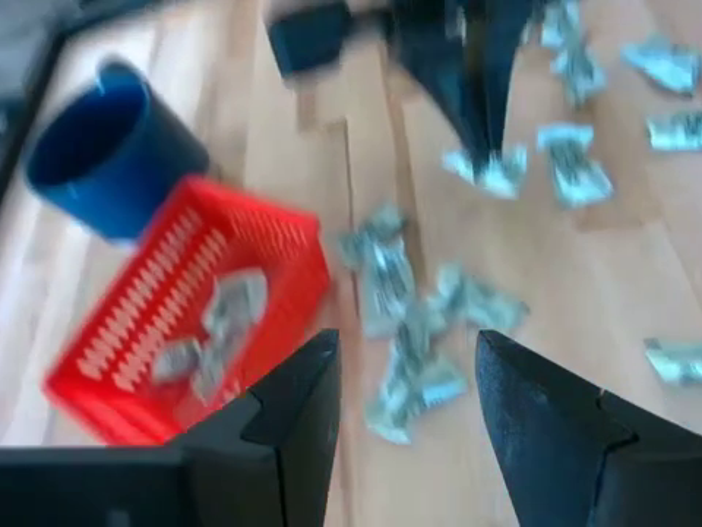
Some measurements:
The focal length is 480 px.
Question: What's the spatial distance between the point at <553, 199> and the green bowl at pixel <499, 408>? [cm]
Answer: I don't see the green bowl anywhere in the frame.

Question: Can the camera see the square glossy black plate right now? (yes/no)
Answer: No.

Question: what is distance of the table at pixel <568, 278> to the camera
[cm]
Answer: 25.1 cm.

